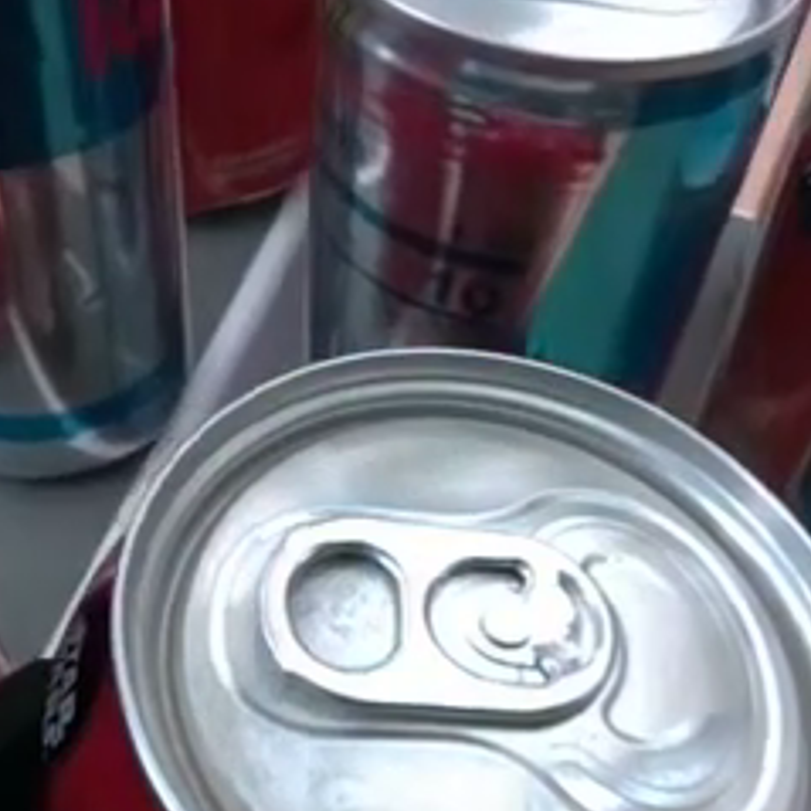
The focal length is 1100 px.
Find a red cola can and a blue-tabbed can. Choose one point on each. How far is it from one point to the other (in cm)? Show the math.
Red cola can: pixel (469, 714), depth ≈ 7.2 cm
Blue-tabbed can: pixel (554, 32), depth ≈ 10.6 cm
Difference in the image plane ≈ 6.1 cm
Depth difference = 10.6 - 7.2 = 3.4 cm
Total distance = √(difference in the image plane² + depth difference²) = √(6.1² + 3.4²) = 7.0 cm
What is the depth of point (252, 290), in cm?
22.0
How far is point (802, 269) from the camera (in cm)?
20.0
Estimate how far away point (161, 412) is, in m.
0.192
